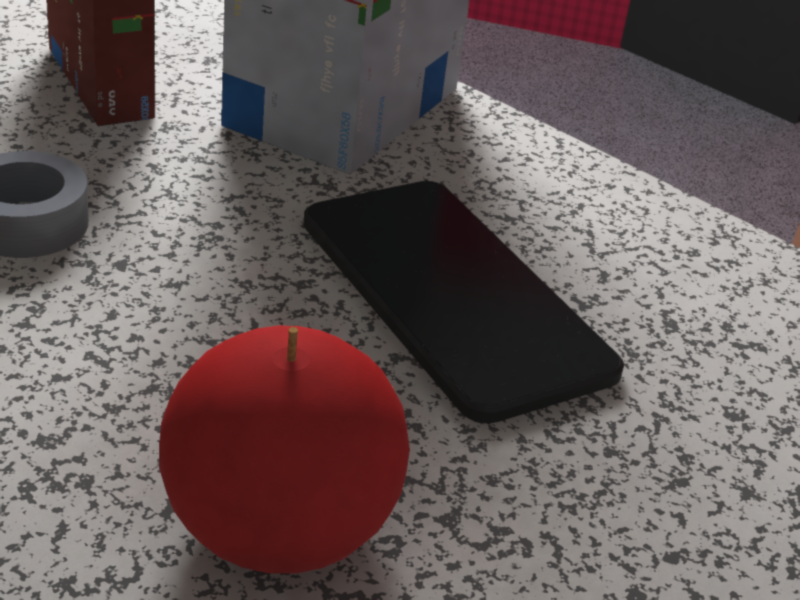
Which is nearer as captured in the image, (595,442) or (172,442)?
(172,442)

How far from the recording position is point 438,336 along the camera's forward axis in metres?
0.48

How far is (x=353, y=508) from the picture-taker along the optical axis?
14.03 inches

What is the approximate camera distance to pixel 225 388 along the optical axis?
1.169 ft

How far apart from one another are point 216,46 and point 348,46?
0.14 metres

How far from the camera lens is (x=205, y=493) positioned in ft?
1.16

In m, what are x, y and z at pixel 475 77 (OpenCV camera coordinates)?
(0.156, -0.460, 2.689)

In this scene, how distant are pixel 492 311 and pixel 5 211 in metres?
0.19

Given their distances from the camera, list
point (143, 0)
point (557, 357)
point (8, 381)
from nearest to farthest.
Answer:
point (8, 381), point (557, 357), point (143, 0)

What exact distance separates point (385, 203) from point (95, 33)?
0.15m

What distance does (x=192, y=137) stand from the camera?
0.59 m

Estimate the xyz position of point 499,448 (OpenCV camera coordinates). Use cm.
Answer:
(3.4, 5.1, 44.3)

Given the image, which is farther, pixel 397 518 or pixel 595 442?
pixel 595 442

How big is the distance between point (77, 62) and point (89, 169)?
0.07 m

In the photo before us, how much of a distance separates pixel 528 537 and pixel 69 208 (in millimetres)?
221

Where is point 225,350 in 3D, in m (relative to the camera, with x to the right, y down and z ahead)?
(-0.050, 0.014, 0.370)

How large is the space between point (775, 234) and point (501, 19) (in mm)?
905

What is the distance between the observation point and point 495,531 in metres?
0.41

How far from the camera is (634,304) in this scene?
52.0cm

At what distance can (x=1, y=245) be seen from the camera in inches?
19.63

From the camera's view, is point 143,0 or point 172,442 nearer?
point 172,442

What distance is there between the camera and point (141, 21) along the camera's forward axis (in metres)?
0.57

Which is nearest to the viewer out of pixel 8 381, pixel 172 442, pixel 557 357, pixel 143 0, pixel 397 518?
pixel 172 442
